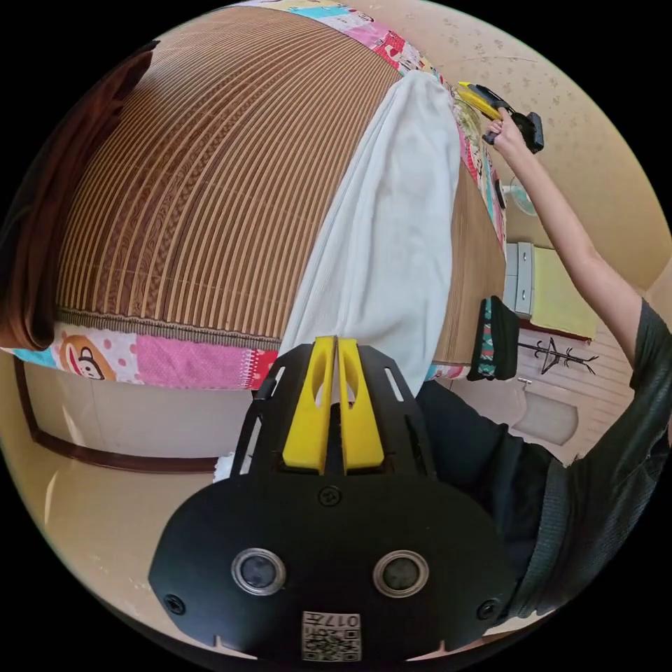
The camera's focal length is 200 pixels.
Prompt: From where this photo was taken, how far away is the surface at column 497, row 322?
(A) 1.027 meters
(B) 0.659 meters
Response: B

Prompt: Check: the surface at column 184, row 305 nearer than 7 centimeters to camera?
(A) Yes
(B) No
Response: B

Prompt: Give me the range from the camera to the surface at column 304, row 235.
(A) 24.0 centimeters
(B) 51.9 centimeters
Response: A

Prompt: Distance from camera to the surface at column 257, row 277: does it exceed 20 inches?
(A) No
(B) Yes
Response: A

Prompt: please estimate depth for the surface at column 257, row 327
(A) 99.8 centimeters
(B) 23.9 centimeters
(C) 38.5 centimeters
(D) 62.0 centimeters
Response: B

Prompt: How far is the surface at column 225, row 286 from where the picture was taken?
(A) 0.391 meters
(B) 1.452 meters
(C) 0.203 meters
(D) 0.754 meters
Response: C

